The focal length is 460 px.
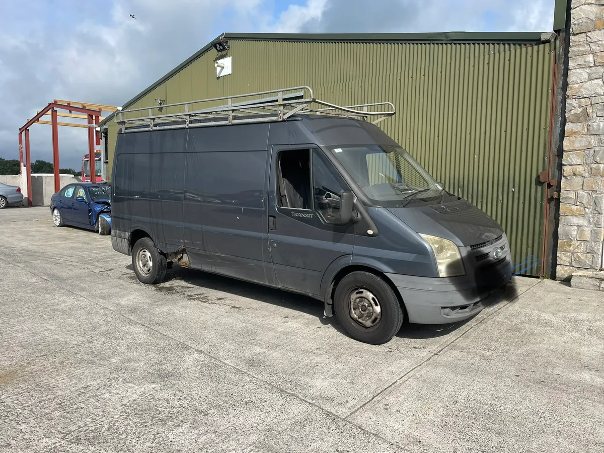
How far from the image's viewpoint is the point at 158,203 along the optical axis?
22.7ft

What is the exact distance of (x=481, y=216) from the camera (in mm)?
5441

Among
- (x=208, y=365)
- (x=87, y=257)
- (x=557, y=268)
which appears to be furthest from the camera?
(x=87, y=257)

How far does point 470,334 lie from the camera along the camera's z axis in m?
5.09

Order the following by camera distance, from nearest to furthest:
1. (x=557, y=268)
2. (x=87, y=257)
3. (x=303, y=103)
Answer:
(x=303, y=103) → (x=557, y=268) → (x=87, y=257)

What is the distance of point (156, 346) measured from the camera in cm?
474

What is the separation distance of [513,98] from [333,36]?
426 cm

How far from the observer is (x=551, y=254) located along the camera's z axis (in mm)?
7430

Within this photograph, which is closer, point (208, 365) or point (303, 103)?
point (208, 365)

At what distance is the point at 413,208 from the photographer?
4.77 m

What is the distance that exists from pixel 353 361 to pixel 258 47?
385 inches

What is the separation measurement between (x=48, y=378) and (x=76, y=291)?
3.11 metres

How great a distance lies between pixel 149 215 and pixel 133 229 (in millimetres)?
528

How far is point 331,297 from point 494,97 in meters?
4.98

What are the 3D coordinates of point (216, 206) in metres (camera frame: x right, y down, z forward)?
(-1.13, -0.26, 6.07)

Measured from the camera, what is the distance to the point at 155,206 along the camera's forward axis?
22.9 feet

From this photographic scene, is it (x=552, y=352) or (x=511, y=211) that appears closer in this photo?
(x=552, y=352)

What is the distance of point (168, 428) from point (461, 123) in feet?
23.2

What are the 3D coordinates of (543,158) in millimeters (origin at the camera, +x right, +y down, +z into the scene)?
(3869, -1093, 7375)

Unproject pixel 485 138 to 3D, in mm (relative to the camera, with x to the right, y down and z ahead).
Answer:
(3180, -1522, 7973)

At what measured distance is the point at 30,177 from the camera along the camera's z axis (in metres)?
26.0

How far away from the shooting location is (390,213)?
4.61m

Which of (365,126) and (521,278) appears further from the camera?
(521,278)
